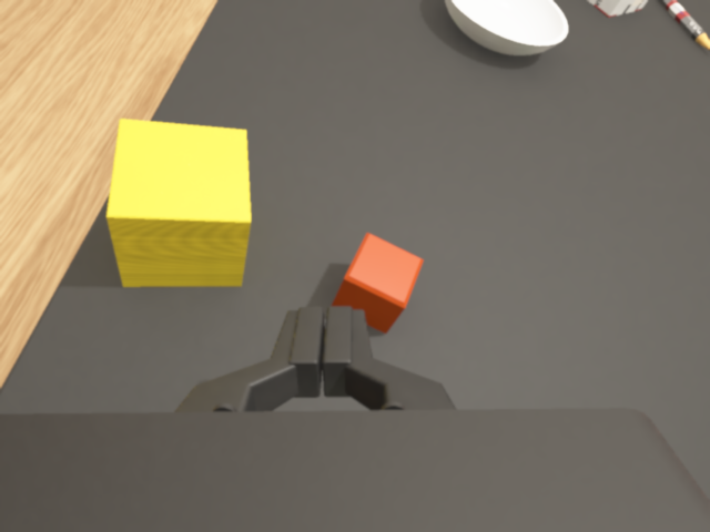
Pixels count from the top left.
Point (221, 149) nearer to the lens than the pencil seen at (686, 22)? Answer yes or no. yes
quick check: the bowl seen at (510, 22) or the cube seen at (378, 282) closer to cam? the cube
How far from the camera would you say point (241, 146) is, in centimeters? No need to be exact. 20 cm
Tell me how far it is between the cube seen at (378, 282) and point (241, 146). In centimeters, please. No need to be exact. 8 cm
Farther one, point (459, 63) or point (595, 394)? point (459, 63)
